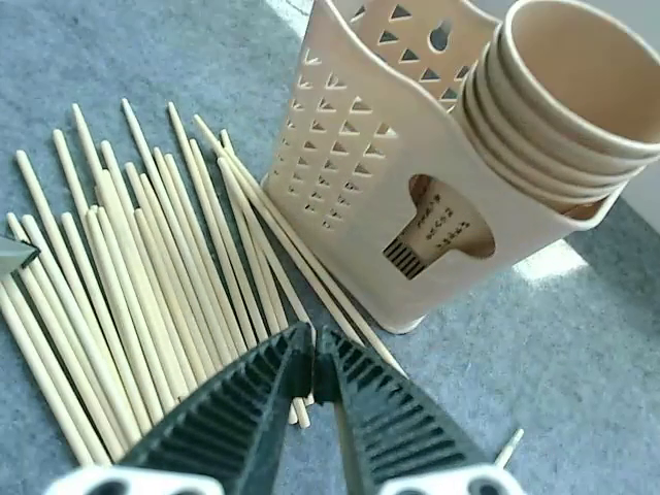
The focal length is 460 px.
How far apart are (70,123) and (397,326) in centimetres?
24.4

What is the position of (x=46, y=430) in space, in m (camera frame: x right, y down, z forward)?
(-0.141, 0.087, 0.222)

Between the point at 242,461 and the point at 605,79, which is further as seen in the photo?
the point at 605,79

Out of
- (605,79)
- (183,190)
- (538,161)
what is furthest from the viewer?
(183,190)

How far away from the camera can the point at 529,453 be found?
29.7cm

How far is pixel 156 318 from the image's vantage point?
25.8 cm

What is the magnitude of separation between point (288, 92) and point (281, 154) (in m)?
0.119

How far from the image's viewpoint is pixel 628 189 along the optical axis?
1.438ft

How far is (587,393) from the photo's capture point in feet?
1.089

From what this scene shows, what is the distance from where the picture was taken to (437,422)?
0.090 metres

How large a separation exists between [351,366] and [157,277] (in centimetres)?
19.3

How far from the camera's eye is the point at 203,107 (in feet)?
1.090

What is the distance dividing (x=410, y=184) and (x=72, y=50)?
0.263 m

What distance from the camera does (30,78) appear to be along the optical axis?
0.298 meters

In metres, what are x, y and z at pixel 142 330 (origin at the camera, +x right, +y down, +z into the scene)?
(-0.108, 0.045, 0.252)

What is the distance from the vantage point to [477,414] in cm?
29.7

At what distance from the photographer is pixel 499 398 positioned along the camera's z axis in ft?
1.007

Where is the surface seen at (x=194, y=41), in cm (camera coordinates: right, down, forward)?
(-11.3, -15.8, 35.7)

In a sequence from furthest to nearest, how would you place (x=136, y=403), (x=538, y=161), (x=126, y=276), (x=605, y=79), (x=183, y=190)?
(x=183, y=190)
(x=126, y=276)
(x=136, y=403)
(x=605, y=79)
(x=538, y=161)

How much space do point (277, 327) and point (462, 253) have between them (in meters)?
0.121

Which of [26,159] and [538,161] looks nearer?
[538,161]

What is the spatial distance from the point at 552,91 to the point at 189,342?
0.221 meters
